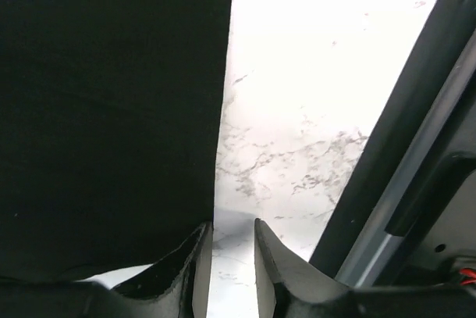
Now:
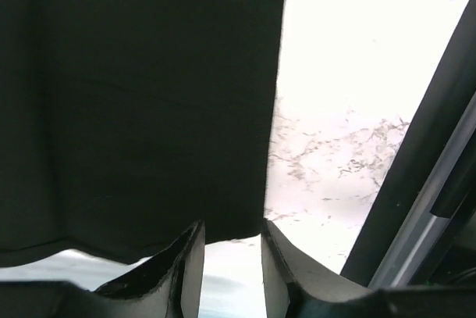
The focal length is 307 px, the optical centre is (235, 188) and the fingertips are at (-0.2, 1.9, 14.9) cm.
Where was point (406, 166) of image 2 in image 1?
[363, 182]
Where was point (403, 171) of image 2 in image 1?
[359, 187]
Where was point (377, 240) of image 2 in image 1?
[330, 258]
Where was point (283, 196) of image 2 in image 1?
[230, 214]
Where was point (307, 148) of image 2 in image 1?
[258, 161]
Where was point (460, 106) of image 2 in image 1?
[418, 119]
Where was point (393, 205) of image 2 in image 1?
[347, 222]
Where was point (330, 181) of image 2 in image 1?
[283, 198]
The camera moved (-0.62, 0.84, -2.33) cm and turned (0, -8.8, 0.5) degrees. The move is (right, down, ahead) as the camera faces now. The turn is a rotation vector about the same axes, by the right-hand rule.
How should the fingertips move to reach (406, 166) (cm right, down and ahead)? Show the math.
Same point in image 1: (363, 182)
Lens distortion: small, but the point shifts too little to triangulate reliably
Depth ≈ 16.7 cm
Right of the camera = (x − centre x) × depth / focal length = (406 − 235) × 16.7 / 307 = 9.3 cm
Down from the camera = (y − centre y) × depth / focal length = (166 − 188) × 16.7 / 307 = -1.2 cm
From the fingertips = (right, down, depth) − fingertips = (9.3, -1.2, 16.7) − (-0.2, 1.9, 14.9) = (9.5, -3.1, 1.8) cm
Would the fingertips close on that exact spot? no
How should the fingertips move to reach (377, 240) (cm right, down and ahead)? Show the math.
Same point in image 1: (330, 258)
Lens distortion: small
Without the rotation = (330, 258) rotated by (0, 8.8, -0.5) degrees = (385, 261)
Parallax in y = 261 − 240 = 21 px
Pixels from centre = 261 − 188 = 73 px
Depth = (focal length × move down − pixels from centre × move ahead) / parallax = (307 × 0.84 − 73 × (-2.33)) / 21 = (257.88 − (-170.09)) / 21 = 427.97 / 21 = 20.4 cm
Right of the camera = (x − centre x) × depth / focal length = (377 − 235) × 20.4 / 307 = 9.4 cm
Down from the camera = (y − centre y) × depth / focal length = (240 − 188) × 20.4 / 307 = 3.5 cm
From the fingertips = (right, down, depth) − fingertips = (9.4, 3.5, 20.4) − (-0.2, 1.9, 14.9) = (9.6, 1.6, 5.5) cm
Would the fingertips close on that exact spot? no
